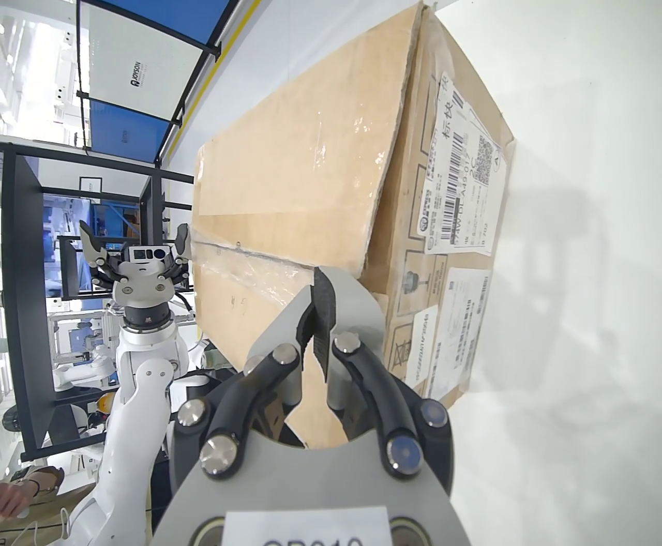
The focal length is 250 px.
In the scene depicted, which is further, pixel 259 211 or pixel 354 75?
pixel 259 211

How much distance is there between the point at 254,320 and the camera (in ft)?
0.653

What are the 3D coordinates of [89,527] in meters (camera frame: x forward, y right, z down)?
(0.314, -0.336, 0.365)

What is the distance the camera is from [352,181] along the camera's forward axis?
0.144 metres

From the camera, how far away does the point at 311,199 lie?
167 millimetres

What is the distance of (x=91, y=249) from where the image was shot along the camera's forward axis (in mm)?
283

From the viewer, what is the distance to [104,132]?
2603 mm

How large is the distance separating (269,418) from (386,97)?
6.08 inches

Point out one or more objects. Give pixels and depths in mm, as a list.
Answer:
- box (289, 170): 183 mm

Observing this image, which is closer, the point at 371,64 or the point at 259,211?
the point at 371,64

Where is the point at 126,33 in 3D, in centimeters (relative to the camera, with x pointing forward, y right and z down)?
(169.9, -150.1, -182.0)

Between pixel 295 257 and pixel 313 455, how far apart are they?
0.414 feet

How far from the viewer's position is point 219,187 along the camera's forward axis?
27.9 cm

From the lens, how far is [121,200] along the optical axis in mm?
945

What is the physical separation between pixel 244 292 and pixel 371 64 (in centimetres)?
18.5

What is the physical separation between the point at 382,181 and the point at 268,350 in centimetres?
10.2

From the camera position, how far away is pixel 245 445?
62 millimetres

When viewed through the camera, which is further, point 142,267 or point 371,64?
point 142,267
